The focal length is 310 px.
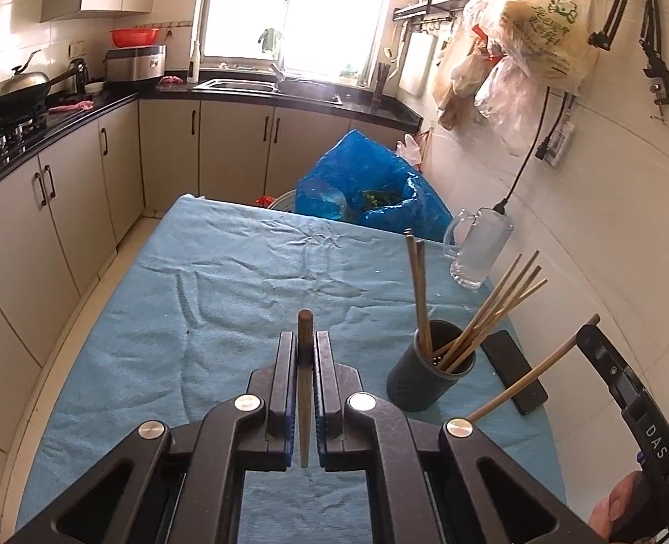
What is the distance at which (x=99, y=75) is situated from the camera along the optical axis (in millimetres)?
1197

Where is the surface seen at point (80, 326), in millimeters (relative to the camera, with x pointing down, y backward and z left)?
(252, -996, 1077)

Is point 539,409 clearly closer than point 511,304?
No

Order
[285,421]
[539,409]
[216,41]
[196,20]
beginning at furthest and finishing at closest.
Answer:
1. [216,41]
2. [196,20]
3. [539,409]
4. [285,421]

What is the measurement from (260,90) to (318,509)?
1.647 metres

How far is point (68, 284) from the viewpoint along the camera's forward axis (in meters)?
0.928

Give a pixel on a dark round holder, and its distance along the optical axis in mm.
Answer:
(426, 379), 324 mm

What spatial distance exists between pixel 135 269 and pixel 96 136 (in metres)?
0.996

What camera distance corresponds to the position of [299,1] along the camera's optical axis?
1.388 m

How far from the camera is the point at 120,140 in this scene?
44.17 inches

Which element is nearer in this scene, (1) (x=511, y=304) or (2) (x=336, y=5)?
(1) (x=511, y=304)

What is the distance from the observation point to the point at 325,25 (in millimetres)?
1509

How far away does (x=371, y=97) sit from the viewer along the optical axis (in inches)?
68.40

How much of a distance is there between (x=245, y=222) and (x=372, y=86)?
62.99 inches

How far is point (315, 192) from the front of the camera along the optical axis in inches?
32.33

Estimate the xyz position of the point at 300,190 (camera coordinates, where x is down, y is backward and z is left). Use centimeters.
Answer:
(-21.3, -79.0, 8.8)

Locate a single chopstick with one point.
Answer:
(305,407)

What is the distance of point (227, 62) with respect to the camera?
5.322 ft

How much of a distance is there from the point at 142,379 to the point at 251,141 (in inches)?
53.49
